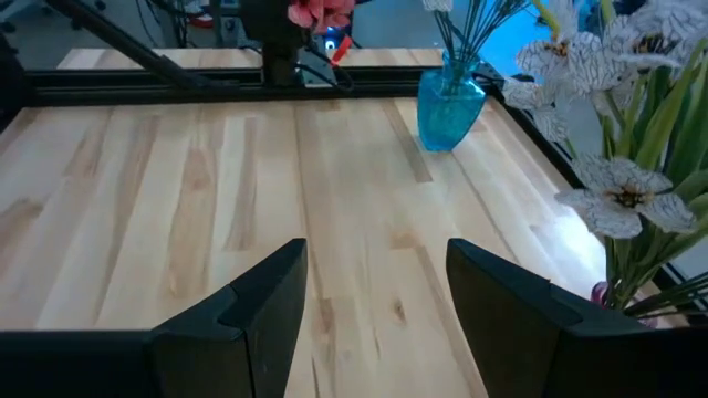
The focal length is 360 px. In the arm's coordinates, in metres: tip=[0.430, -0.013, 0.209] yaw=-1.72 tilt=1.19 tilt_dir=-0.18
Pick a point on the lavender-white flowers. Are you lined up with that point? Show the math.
Lavender-white flowers: at (625, 199)
Where the gripper would land if lowered straight down: below the picture
Gap right in the picture ≈ 0.075 m
Gap up in the picture ≈ 0.013 m
Picture right, in the arm's axes = (cos(yaw), sin(yaw)) = (cos(-1.72), sin(-1.72)) = (-0.149, -0.989)
Picture up, in the arm's axes = (-sin(yaw), cos(yaw)) = (0.989, -0.149)
Move = gap right × picture right + gap up × picture up = 0.075 × (-0.149, -0.989) + 0.013 × (0.989, -0.149) = (0.002, -0.076) m
Goal = tip + move = (0.430, -0.013) + (0.002, -0.076) = (0.432, -0.089) m
Distance to move = √(0.002² + (-0.076)²) = 0.076 m
Lined up (within 0.02 m)? 0.076 ≥ 0.02, so no
